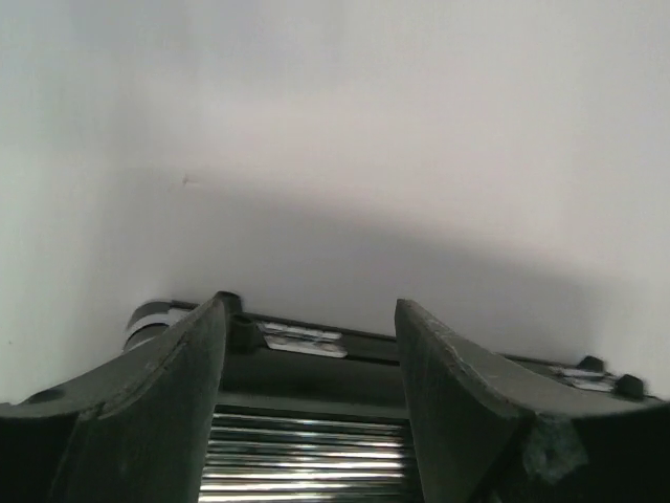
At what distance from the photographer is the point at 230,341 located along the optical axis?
16.5 centimetres

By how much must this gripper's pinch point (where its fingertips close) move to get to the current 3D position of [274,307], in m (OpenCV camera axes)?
(-0.020, 0.008, 0.063)

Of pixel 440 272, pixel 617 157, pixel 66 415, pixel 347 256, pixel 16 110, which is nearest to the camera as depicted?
pixel 66 415

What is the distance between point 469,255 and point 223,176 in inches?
5.39

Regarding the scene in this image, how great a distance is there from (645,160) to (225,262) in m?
0.254

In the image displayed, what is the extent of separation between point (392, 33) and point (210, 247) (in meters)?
0.124

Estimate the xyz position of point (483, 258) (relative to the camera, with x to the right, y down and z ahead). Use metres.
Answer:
(0.081, 0.004, 0.250)

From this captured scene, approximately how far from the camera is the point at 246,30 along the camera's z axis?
0.179 metres

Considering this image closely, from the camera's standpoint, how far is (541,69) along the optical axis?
23.4cm

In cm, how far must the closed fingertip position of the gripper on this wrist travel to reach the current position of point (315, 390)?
4.0

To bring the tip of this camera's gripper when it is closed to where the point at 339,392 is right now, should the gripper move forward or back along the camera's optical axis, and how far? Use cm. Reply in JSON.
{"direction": "forward", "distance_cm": 2.5}

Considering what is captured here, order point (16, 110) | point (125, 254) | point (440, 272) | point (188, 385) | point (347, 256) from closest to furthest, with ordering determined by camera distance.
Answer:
point (188, 385) → point (16, 110) → point (125, 254) → point (347, 256) → point (440, 272)

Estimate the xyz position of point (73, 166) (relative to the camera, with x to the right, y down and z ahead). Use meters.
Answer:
(-0.101, -0.033, 0.168)

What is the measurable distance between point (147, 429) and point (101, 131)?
0.133m

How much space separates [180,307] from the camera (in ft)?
0.630

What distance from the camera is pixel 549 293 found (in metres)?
0.275

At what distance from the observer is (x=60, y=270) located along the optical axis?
175 mm

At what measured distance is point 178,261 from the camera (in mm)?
191

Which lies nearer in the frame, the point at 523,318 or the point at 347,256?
the point at 347,256

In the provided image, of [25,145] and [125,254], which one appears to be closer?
[25,145]

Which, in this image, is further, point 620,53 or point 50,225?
point 620,53

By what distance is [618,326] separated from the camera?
305mm

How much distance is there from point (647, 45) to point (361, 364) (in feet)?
0.778

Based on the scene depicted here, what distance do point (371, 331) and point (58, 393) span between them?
0.177m

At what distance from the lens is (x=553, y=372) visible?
0.257 metres

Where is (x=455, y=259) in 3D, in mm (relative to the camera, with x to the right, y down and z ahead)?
(64, 4, 243)

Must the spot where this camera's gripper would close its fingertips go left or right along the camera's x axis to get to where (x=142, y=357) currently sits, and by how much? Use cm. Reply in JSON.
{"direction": "left", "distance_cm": 3.1}
